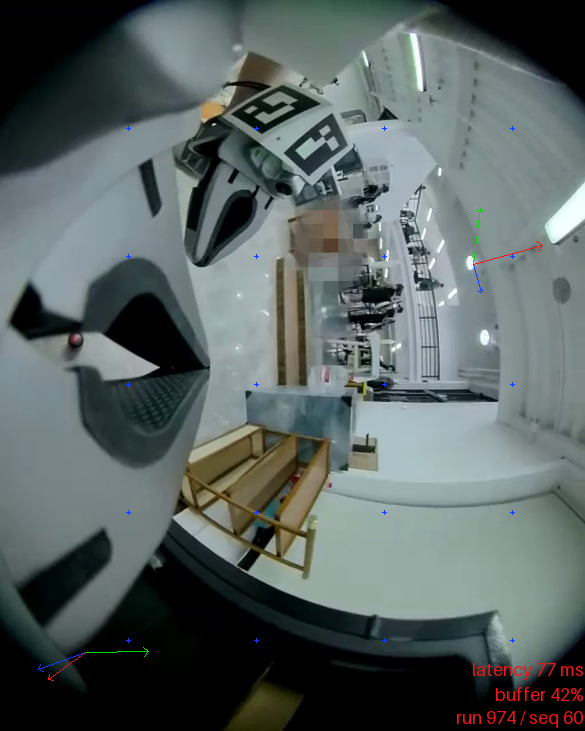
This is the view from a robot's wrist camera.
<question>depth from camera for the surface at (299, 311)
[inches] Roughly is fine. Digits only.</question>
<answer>84</answer>
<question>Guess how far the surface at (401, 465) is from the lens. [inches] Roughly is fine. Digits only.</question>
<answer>42</answer>
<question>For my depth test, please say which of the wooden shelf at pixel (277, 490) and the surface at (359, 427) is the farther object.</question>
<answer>surface at (359, 427)</answer>
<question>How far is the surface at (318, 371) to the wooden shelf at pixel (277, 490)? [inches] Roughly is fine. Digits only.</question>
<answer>58</answer>
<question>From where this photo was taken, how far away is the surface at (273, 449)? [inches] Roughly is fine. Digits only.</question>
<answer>37</answer>
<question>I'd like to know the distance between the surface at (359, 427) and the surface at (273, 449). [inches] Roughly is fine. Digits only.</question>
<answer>54</answer>
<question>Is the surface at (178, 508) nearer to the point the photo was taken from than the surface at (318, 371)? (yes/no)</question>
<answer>Yes</answer>
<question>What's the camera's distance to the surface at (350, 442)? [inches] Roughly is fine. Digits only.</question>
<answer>41</answer>
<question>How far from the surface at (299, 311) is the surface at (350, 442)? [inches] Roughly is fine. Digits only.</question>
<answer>65</answer>
